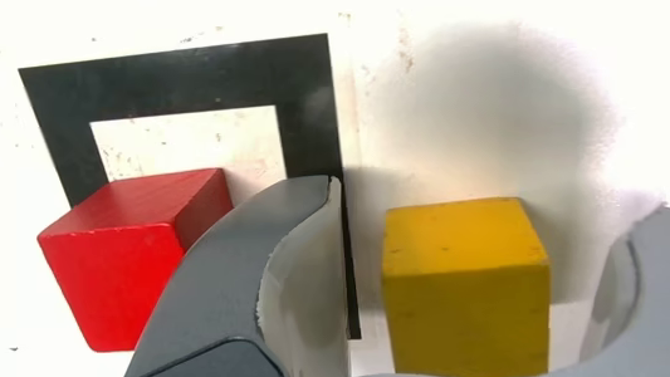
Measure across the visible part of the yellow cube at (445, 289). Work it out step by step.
Actual span ≈ 4.0 cm
Endpoints: (382, 289), (549, 289)
Span in the image = 549 - 382 = 167 px
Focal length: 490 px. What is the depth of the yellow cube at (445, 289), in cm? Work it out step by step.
Distance from the camera = focal length · actual span / span in the image = 490 · 4.0 / 167 = 11.7 cm
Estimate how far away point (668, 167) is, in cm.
13.9
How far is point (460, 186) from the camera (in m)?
0.15
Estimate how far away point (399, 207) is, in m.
0.15
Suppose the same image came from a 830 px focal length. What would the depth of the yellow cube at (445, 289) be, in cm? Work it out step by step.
Distance from the camera = focal length · actual span / span in the image = 830 · 4.0 / 167 = 19.9 cm
